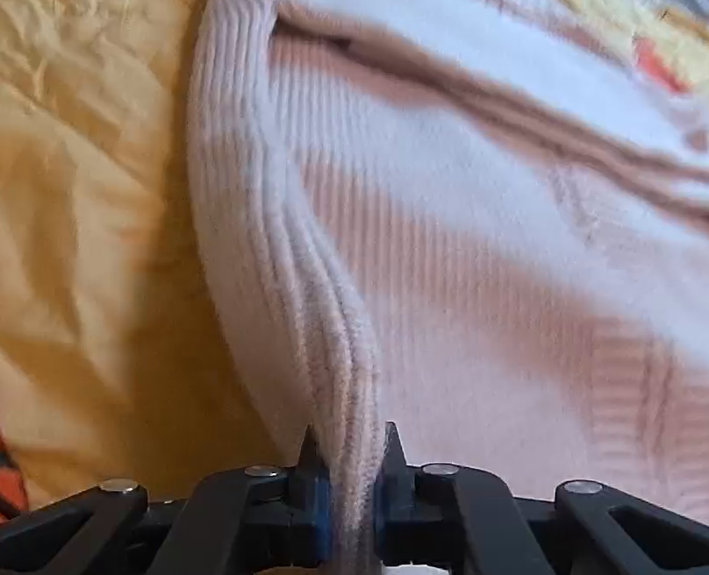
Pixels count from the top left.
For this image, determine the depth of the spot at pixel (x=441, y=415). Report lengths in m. about 0.227 metres
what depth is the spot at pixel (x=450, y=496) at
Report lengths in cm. about 9.7 centimetres
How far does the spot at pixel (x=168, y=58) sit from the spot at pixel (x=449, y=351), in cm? about 18.1 centimetres
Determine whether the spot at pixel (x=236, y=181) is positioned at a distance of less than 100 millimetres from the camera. no
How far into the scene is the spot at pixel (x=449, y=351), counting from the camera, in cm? about 24.5 centimetres
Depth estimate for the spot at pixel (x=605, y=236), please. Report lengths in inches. about 14.0 inches
